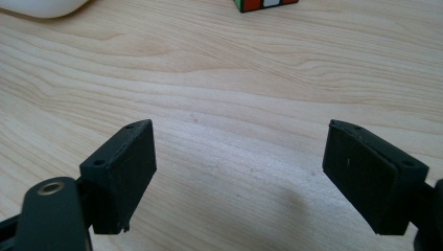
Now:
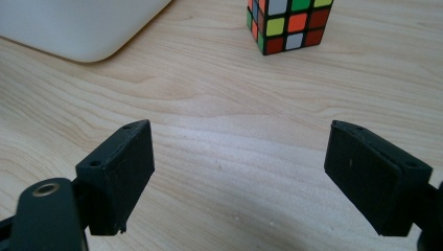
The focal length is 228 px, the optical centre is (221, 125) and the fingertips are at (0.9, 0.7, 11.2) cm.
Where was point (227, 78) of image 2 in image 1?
[202, 35]
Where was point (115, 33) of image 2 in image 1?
out of view
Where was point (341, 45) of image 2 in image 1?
[319, 3]
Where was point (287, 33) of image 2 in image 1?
out of view
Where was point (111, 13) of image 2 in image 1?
out of view
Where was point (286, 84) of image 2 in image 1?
[265, 39]
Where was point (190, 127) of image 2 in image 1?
[163, 82]
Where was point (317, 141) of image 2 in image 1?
[296, 92]
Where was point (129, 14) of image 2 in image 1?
out of view
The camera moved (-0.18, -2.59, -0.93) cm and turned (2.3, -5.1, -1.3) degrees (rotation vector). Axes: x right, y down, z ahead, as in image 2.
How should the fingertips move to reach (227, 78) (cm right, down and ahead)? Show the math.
Match in image 1: (202, 35)
Lens distortion: small
Corrected for the turn = (202, 35) rotated by (-2.3, 5.1, 1.3) degrees = (224, 46)
Disparity in y = 46 - 78 = -32 px
Pixels from centre = 46 - 125 = -79 px
Depth = (focal length * move down - pixels from centre * move ahead) / disparity = (228 * (-2.59) - (-79) * (-0.93)) / (-32) = (-590.52 - 73.47) / (-32) = -663.99 / (-32) = 20.7 cm
Right of the camera = (x - centre x) * depth / focal length = (227 - 221) * 20.7 / 228 = 0.5 cm
Down from the camera = (y - centre y) * depth / focal length = (78 - 125) * 20.7 / 228 = -4.3 cm
From the fingertips = (right, down, depth) - fingertips = (0.5, -4.3, 20.7) - (0.9, 0.7, 11.2) = (-0.4, -5.0, 9.5) cm
Between the fingers? no
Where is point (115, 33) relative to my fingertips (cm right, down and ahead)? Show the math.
Match in image 1: out of view, so can't triangulate
Depth by eye ~ 21.1 cm
Right of the camera = (x - centre x) * depth / focal length = (115 - 221) * 21.1 / 228 = -9.8 cm
Down from the camera = (y - centre y) * depth / focal length = (33 - 125) * 21.1 / 228 = -8.5 cm
From the fingertips = (right, down, depth) - fingertips = (-9.8, -8.5, 21.1) - (0.9, 0.7, 11.2) = (-10.7, -9.2, 9.9) cm
Between the fingers? no
